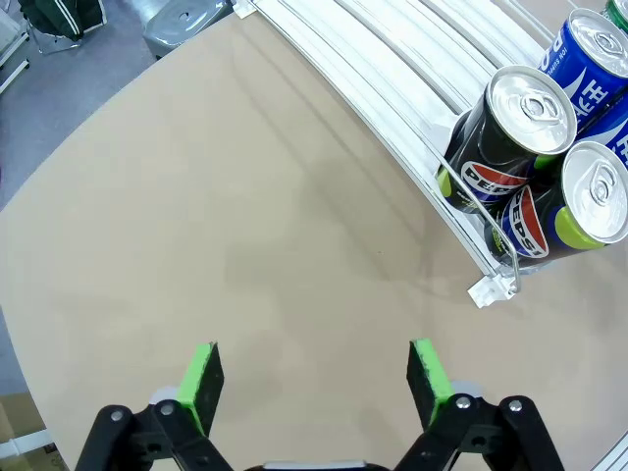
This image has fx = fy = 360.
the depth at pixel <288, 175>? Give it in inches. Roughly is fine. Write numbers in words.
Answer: eleven inches
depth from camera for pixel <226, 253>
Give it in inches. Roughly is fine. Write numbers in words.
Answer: eleven inches
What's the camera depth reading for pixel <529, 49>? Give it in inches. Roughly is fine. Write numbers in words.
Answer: eleven inches
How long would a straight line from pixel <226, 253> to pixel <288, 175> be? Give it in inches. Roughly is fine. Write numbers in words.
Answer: three inches
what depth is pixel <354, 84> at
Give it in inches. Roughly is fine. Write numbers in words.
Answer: eleven inches
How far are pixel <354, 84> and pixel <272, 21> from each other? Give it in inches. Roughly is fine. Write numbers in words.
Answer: five inches
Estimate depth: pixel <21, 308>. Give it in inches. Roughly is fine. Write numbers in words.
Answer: twelve inches
